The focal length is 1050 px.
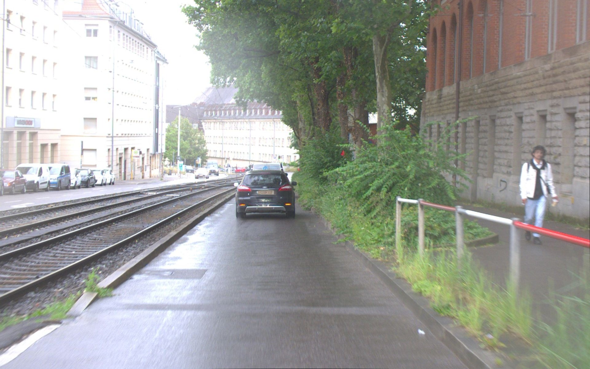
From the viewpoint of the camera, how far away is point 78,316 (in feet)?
35.8

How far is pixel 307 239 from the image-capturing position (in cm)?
2229

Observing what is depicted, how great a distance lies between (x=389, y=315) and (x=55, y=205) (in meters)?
26.8

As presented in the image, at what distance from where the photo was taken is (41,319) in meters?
10.5

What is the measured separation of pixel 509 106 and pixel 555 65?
5.57 m

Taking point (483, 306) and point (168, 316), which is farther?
point (168, 316)

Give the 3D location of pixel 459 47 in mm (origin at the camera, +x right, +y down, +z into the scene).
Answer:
(6875, -5456, 43450)

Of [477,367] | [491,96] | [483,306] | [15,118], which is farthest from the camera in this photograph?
[15,118]

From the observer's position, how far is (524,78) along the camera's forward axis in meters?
29.9

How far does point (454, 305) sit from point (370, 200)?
10.9m

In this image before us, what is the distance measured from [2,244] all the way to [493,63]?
849 inches

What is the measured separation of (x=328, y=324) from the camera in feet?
34.8

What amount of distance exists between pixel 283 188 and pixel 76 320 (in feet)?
67.5

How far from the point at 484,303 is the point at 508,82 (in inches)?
957

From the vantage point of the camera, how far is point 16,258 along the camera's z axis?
1795 cm

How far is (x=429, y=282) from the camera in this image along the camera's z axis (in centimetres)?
1225

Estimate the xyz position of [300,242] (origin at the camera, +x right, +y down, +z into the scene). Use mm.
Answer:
(157, 1232, 21250)

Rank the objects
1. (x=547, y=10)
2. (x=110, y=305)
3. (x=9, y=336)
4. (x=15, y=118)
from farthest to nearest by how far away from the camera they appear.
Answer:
(x=15, y=118) > (x=547, y=10) > (x=110, y=305) > (x=9, y=336)

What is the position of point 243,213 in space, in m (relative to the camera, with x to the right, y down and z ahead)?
(-1.49, 0.96, 31.45)

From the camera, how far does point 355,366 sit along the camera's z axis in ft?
27.8

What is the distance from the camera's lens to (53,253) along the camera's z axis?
1960cm

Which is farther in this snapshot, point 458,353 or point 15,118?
point 15,118
